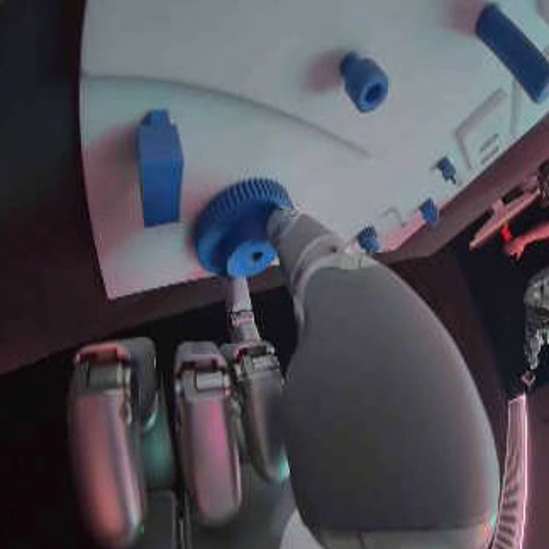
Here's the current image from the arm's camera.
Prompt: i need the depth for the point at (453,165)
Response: Roughly 18.5 cm.

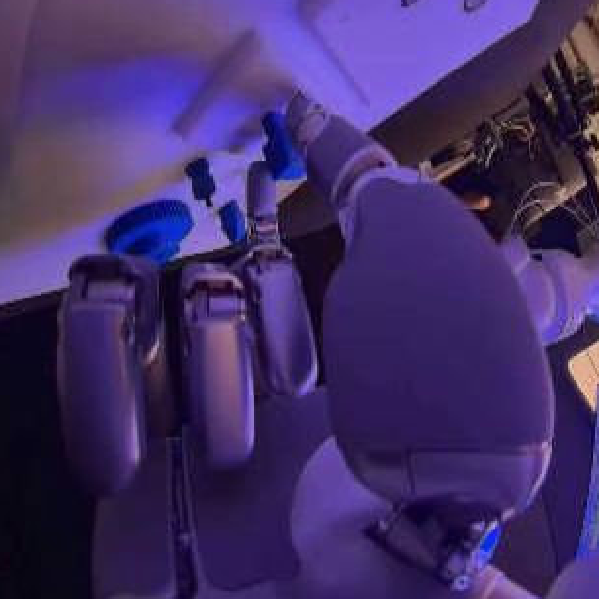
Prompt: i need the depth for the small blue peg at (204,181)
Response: Roughly 13.2 cm.

